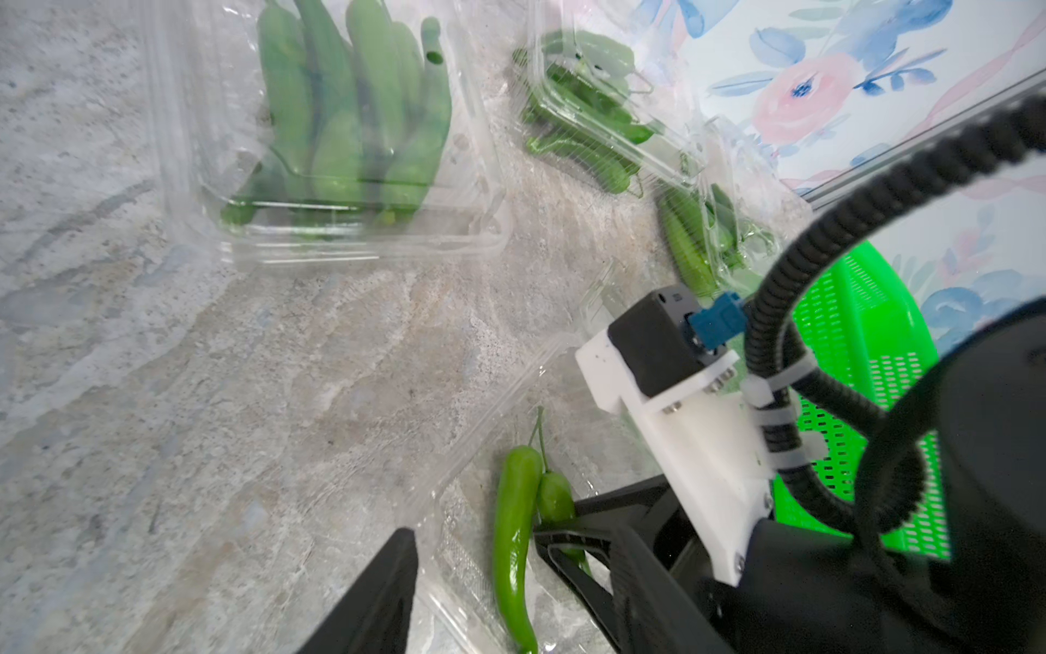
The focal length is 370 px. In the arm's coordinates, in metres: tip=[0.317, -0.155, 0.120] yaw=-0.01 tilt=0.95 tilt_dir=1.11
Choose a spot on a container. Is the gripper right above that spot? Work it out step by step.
Container: pixel (216, 141)
Spot straight below the gripper: (402, 511)
Error right in the image ≈ -0.109 m
Error up in the image ≈ 0.158 m
Image right, in the arm's axes = (cos(yaw), sin(yaw)) = (cos(-0.01), sin(-0.01)) = (1.000, -0.010)
Image up, in the arm's axes = (-sin(yaw), cos(yaw)) = (0.010, 1.000)
Move = error right × image right + error up × image up = -0.109 × (1.000, -0.010) + 0.158 × (0.010, 1.000) = (-0.107, 0.159) m
Goal = tip + move = (0.317, -0.155) + (-0.107, 0.159) = (0.210, 0.004) m
Length of the move = √((-0.107)² + 0.159²) = 0.192 m
Lined up (within 0.02 m)? 0.192 ≥ 0.02, so no
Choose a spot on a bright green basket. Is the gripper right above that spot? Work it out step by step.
Bright green basket: pixel (840, 312)
Spot straight below the gripper: (402, 511)
Error right in the image ≈ 0.361 m
Error up in the image ≈ 0.147 m
Image right, in the arm's axes = (cos(yaw), sin(yaw)) = (cos(-0.01), sin(-0.01)) = (1.000, -0.010)
Image up, in the arm's axes = (-sin(yaw), cos(yaw)) = (0.010, 1.000)
Move = error right × image right + error up × image up = 0.361 × (1.000, -0.010) + 0.147 × (0.010, 1.000) = (0.362, 0.143) m
Goal = tip + move = (0.317, -0.155) + (0.362, 0.143) = (0.679, -0.012) m
Length of the move = √(0.362² + 0.143²) = 0.389 m
Lined up (within 0.02 m)? 0.389 ≥ 0.02, so no
